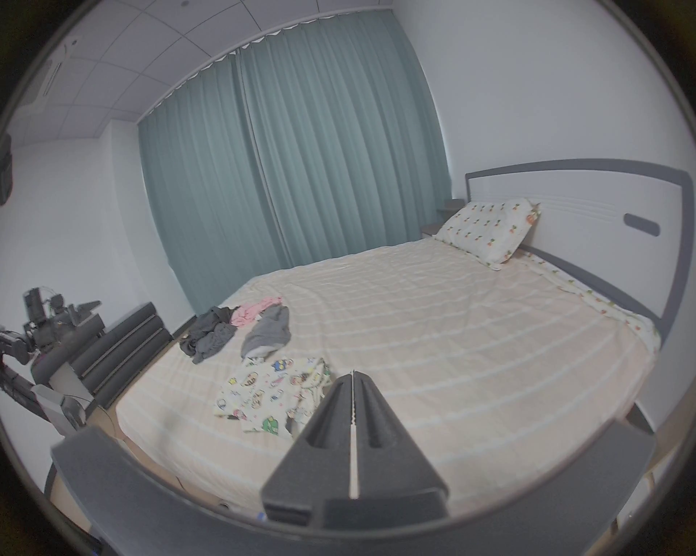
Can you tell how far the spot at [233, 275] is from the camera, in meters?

1.938m.

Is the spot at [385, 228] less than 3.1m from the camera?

Yes.

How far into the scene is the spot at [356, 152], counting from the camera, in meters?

1.455m.

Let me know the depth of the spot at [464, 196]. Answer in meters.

1.337m.

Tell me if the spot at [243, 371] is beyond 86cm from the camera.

No.

